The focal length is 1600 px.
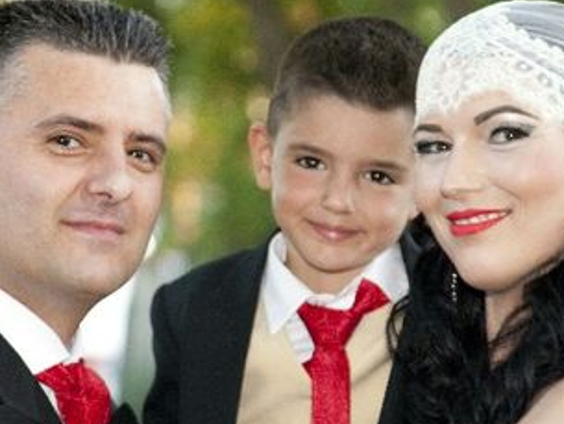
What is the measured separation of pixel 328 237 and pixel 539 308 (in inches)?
43.1

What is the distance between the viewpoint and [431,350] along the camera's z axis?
348 cm

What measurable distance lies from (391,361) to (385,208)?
1.34ft

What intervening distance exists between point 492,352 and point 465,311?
0.27m

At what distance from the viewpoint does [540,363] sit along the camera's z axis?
289 centimetres

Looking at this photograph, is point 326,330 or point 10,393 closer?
point 10,393

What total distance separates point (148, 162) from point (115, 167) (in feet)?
0.43

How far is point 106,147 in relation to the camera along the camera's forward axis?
3162mm

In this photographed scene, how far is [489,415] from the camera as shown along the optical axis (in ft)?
9.72

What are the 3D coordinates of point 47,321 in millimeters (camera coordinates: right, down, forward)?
(-460, 214, 3121)

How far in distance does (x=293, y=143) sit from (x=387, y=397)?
79 cm

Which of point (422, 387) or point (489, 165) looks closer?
point (489, 165)

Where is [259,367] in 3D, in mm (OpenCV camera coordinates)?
(-55, 385, 3953)

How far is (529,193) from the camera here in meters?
2.92

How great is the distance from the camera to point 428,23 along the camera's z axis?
1464 cm

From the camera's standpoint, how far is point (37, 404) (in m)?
2.92

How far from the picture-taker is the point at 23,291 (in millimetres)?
3085

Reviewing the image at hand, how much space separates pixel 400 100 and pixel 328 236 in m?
0.39

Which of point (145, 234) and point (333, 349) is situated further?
point (333, 349)

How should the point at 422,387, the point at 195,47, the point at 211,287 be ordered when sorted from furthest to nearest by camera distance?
the point at 195,47 → the point at 211,287 → the point at 422,387

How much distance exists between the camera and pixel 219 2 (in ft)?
49.1

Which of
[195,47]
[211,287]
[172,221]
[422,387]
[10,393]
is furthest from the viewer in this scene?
[172,221]

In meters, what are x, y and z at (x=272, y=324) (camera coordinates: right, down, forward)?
(-0.02, 0.28, 4.01)
